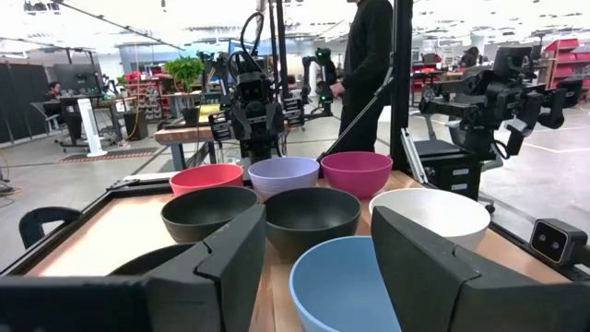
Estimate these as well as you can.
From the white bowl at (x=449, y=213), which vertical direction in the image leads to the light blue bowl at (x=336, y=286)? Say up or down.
down
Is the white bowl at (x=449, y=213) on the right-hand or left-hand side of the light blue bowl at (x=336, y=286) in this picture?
right
